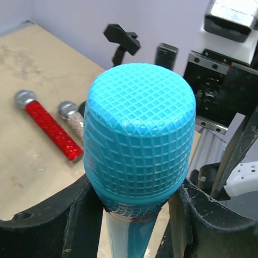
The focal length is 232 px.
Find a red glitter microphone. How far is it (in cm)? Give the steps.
Pixel: (49, 129)
Opposite edges: (18, 91), (78, 156)
Span in the image = √((78 − 18)² + (156 − 91)²) = 88 px
Real span ≈ 22.2 cm
Depth = focal length × real span ÷ span in the image = 232 × 22.2 ÷ 88 = 58.5 cm
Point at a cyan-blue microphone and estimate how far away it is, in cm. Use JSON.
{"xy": [139, 137], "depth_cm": 6.8}
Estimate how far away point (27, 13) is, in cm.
79.1
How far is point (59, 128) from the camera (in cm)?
56.5
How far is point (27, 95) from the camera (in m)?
0.567
